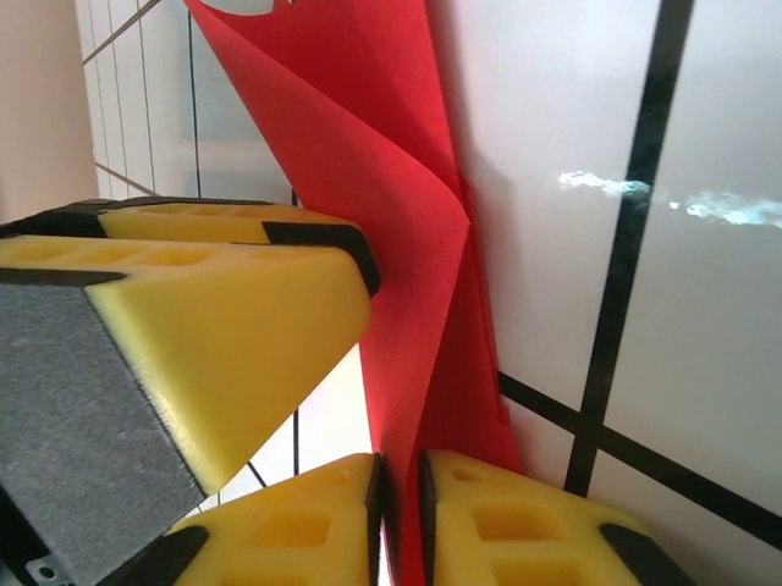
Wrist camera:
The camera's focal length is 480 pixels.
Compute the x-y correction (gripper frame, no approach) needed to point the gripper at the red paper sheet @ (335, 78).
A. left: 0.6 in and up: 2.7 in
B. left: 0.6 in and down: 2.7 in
A
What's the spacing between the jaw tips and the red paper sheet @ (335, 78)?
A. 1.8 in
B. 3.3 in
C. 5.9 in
B
